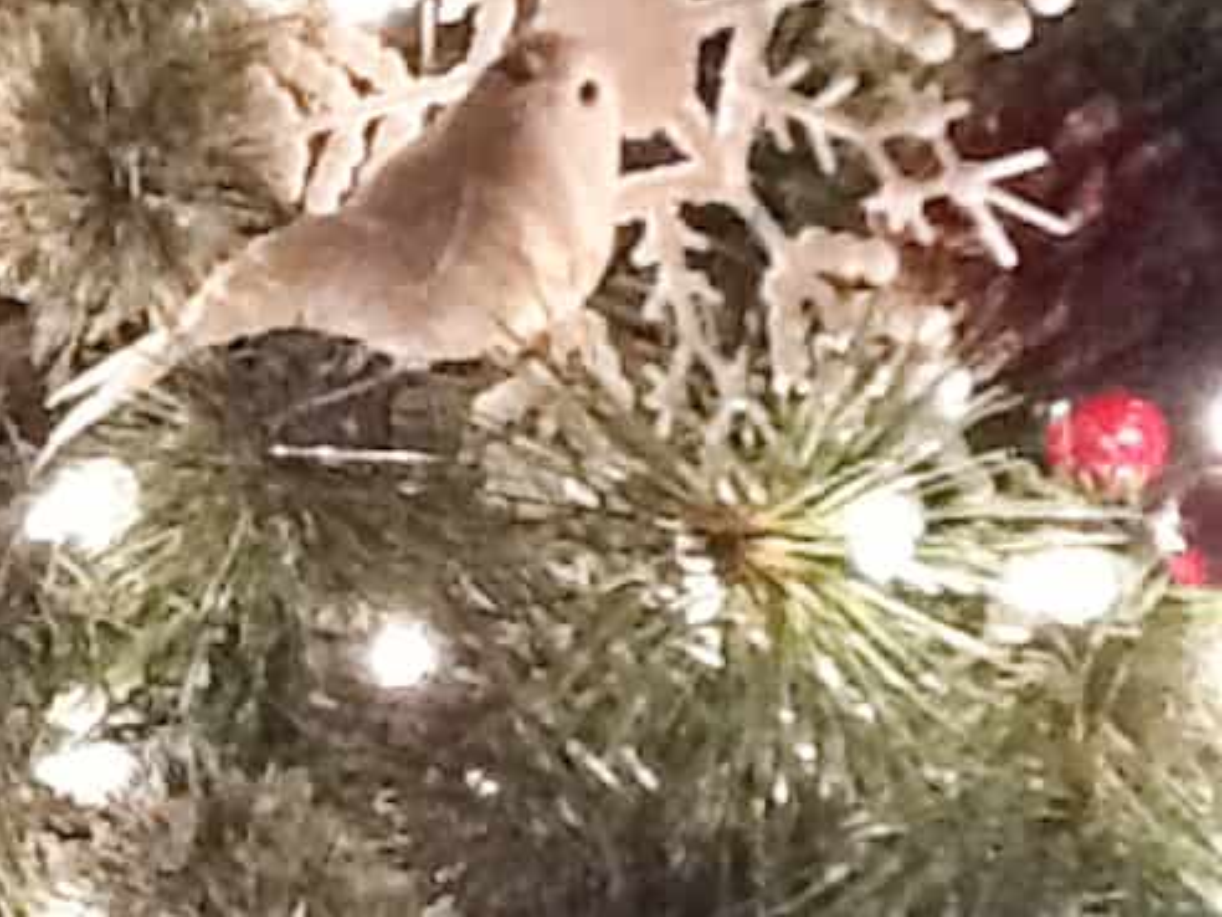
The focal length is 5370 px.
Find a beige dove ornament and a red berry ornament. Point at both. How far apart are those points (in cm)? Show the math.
Beige dove ornament: pixel (423, 237), depth ≈ 85.8 cm
Red berry ornament: pixel (1111, 441), depth ≈ 87.7 cm
Difference across the image ≈ 11.8 cm
Depth difference = 87.7 − 85.8 = 1.9 cm
Total distance = √(difference across the image² + depth difference²) = √(11.8² + 1.9²) = 12.0 cm
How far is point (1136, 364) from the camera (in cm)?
92.4
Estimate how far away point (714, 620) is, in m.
0.849
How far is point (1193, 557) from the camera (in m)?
0.871
